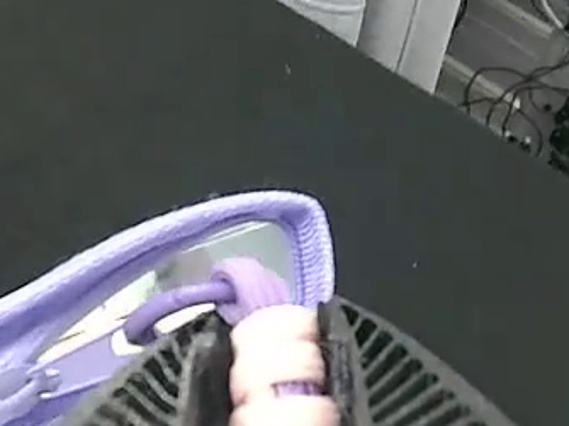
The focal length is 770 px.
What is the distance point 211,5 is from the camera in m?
0.436

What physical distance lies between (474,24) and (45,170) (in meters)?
1.195

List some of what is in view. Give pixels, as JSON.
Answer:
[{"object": "pouch", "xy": [41, 341]}]

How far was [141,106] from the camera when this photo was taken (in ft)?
1.306

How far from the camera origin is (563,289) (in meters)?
0.412

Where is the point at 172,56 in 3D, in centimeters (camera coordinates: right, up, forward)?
(-6.0, 8.4, 41.6)

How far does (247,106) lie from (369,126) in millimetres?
70

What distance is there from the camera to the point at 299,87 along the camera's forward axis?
1.402 ft

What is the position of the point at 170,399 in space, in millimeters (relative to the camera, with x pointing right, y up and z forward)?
(-15, -26, 108)

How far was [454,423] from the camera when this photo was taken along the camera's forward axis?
9.8 centimetres

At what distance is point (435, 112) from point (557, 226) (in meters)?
0.095

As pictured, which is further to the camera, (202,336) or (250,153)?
(250,153)

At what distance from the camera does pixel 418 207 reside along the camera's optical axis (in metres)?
0.412

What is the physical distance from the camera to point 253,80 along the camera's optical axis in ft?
1.384

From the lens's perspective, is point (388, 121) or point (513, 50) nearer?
point (388, 121)

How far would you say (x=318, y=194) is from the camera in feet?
1.317

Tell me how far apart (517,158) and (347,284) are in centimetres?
13.8

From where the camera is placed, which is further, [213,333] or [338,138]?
[338,138]
